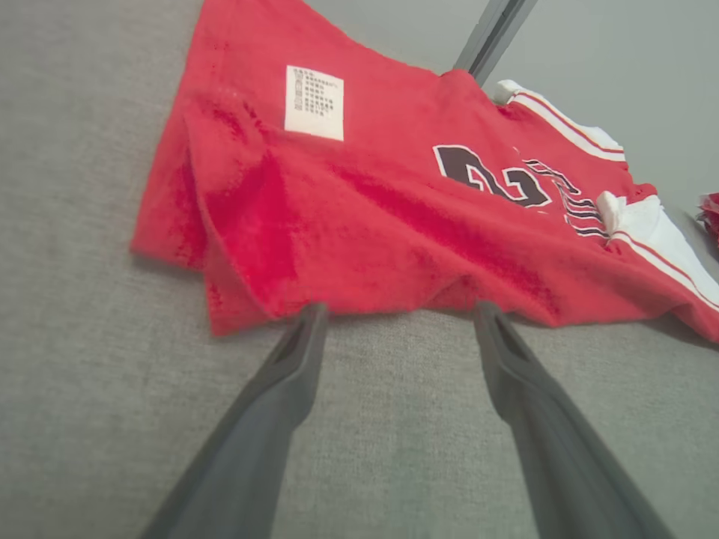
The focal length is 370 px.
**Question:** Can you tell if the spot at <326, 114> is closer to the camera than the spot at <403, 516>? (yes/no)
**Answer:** No.

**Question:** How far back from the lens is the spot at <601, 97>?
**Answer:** 0.621 m.

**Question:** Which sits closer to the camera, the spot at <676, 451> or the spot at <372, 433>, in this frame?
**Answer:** The spot at <372, 433>.

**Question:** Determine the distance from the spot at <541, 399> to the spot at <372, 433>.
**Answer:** 0.073 m.

